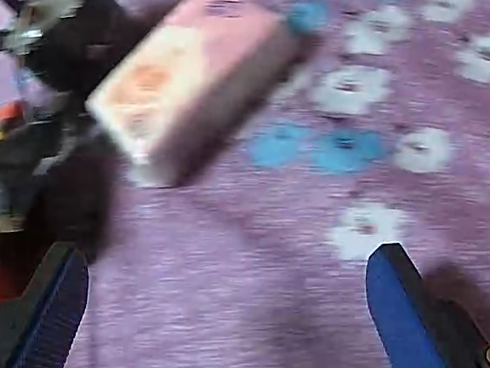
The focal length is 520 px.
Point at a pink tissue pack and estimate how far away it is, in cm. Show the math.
Pixel: (211, 60)
Edges: (121, 150), (262, 7)
Apparent size = sqrt((262 - 121)**2 + (150 - 7)**2) = 201 px
Real size ~ 7.5 cm
Depth = focal length * real size / apparent size = 520 * 7.5 / 201 = 19.4 cm
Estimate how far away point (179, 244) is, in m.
0.18
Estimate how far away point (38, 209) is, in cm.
19.8
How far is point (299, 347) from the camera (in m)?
0.13
